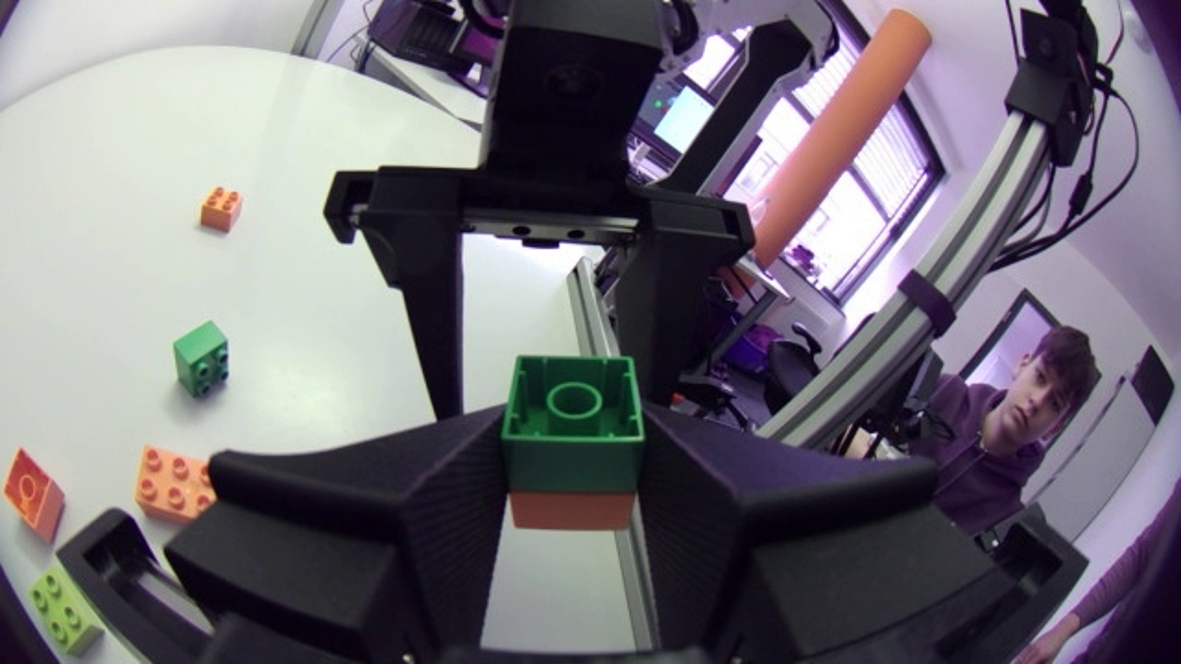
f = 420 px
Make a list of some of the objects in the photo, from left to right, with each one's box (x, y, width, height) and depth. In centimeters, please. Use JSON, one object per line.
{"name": "lime green toy brick", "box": [502, 356, 142, 136], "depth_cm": 9.8}
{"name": "computer monitor", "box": [633, 76, 83, 92], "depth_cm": 173.6}
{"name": "orange cylindrical tube", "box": [755, 9, 177, 258], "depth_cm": 182.7}
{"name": "black office chair", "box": [764, 323, 57, 90], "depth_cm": 159.7}

